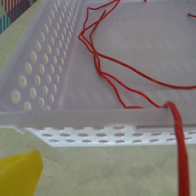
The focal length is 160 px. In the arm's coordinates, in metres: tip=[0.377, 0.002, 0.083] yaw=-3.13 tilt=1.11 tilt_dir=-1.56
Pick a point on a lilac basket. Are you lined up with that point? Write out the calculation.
Lilac basket: pixel (74, 118)
Going straight down, the gripper lands at: (121, 181)
Offset right in the image ≈ -0.027 m
Offset up in the image ≈ 0.017 m
Image right, in the arm's axes = (cos(yaw), sin(yaw)) = (cos(-3.13), sin(-3.13)) = (-1.000, -0.012)
Image up, in the arm's axes = (-sin(yaw), cos(yaw)) = (0.012, -1.000)
Move = offset right · image right + offset up · image up = -0.027 · (-1.000, -0.012) + 0.017 · (0.012, -1.000) = (0.027, -0.017) m
Target = tip + move = (0.377, 0.002) + (0.027, -0.017) = (0.404, -0.015) m
Length of the move = √(0.027² + (-0.017)²) = 0.032 m
Lined up (within 0.02 m)? 0.032 ≥ 0.02, so no
